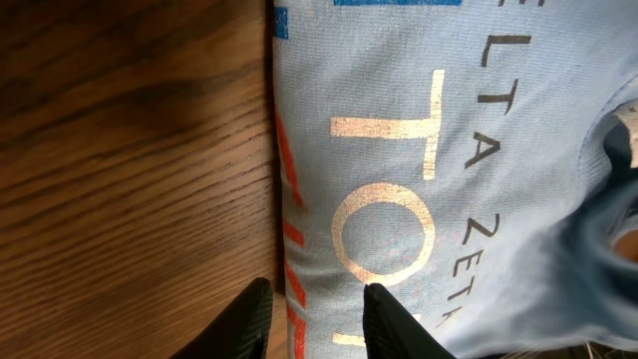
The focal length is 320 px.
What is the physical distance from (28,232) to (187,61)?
3.11 inches

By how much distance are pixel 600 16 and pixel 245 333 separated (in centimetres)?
12.6

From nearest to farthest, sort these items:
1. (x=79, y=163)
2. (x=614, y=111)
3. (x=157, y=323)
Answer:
(x=79, y=163) < (x=614, y=111) < (x=157, y=323)

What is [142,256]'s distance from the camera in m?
0.127

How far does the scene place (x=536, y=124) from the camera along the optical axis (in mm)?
105

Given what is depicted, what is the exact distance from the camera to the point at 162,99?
0.095 meters

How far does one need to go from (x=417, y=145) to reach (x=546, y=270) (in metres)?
0.125

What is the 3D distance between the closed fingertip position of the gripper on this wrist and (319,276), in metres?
0.019

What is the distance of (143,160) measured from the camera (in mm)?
104

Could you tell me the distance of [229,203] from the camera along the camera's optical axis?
125 mm

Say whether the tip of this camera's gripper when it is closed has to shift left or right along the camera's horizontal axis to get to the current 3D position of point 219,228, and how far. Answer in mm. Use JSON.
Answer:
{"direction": "left", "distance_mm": 40}

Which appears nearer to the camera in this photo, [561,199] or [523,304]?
[561,199]

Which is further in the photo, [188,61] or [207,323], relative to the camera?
[207,323]

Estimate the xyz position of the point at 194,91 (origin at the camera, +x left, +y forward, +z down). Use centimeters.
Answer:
(3.8, 9.7, -2.7)

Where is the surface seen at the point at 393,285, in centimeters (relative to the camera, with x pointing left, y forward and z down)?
(-2.5, 11.0, 3.6)

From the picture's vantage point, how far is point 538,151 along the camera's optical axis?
0.112 meters

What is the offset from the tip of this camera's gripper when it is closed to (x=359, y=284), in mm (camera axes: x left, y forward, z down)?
(-14, 15, 2)

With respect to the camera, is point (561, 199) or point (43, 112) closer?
point (43, 112)

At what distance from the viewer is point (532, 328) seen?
0.180 m

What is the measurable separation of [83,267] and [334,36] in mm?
122

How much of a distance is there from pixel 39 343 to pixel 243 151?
123mm

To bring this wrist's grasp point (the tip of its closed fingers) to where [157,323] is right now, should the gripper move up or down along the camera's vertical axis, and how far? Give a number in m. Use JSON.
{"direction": "down", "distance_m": 0.034}

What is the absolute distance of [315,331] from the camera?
127 mm

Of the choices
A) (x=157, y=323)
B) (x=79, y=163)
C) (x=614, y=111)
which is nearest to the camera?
(x=79, y=163)

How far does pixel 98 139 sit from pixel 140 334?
0.346ft

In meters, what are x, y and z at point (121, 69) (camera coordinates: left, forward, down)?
(0.054, 0.087, -0.030)

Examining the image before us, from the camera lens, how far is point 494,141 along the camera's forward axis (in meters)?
0.101
